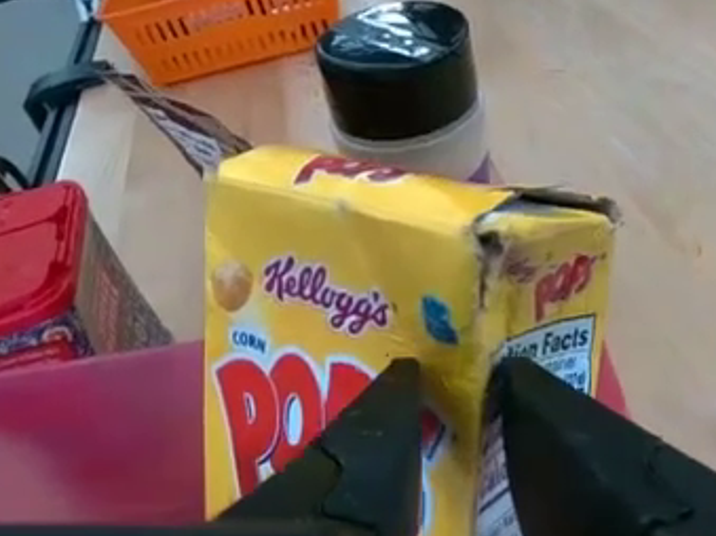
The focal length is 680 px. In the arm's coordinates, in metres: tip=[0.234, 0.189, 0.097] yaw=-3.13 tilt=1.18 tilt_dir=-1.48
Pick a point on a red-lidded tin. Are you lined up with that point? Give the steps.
Red-lidded tin: pixel (11, 275)
Spot straight below the gripper: (458, 383)
Gap right in the picture ≈ -0.129 m
Gap up in the picture ≈ 0.076 m
Picture right, in the arm's axes = (cos(yaw), sin(yaw)) = (cos(-3.13), sin(-3.13)) = (-1.000, -0.012)
Picture up, in the arm's axes = (-sin(yaw), cos(yaw)) = (0.012, -1.000)
Move = gap right × picture right + gap up × picture up = -0.129 × (-1.000, -0.012) + 0.076 × (0.012, -1.000) = (0.130, -0.074) m
Goal = tip + move = (0.234, 0.189) + (0.130, -0.074) = (0.364, 0.115) m
Distance to move = √(0.130² + (-0.074)²) = 0.150 m
Lined up (within 0.02 m)? 0.150 ≥ 0.02, so no
